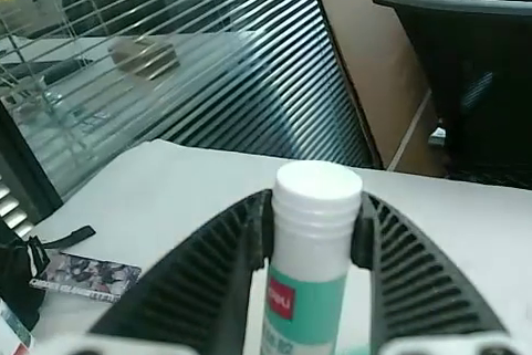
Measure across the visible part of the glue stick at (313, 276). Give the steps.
Real size ≈ 2.1 cm
Edge pixels: (268, 273), (345, 279)
Size in pixels = sqrt((345 - 268)^2 + (279 - 273)^2) = 77 px
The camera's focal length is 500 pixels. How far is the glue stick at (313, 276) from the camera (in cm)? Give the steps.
Distance = focal length * real size / size in pixels = 500 * 2.1 / 77 = 13.6 cm
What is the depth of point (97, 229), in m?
0.640
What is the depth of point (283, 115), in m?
1.102
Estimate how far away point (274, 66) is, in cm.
107.0
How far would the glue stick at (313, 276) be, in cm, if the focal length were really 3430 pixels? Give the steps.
Distance = focal length * real size / size in pixels = 3430 * 2.1 / 77 = 93.5 cm
